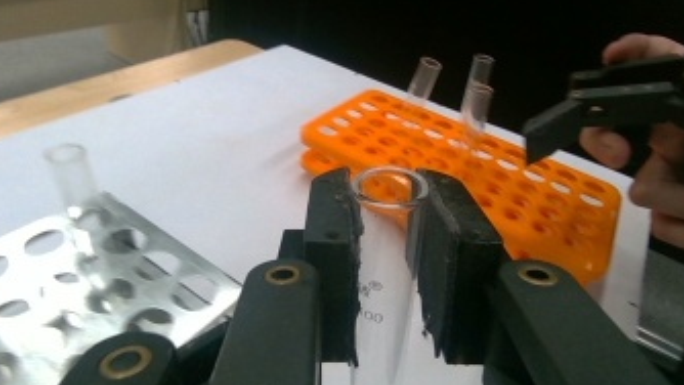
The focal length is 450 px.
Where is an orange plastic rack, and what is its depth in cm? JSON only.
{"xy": [549, 205], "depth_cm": 32.6}
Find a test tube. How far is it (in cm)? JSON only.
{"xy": [390, 189], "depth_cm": 9.6}
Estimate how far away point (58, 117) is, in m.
0.451
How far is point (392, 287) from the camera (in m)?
0.091
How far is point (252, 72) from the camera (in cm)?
55.3
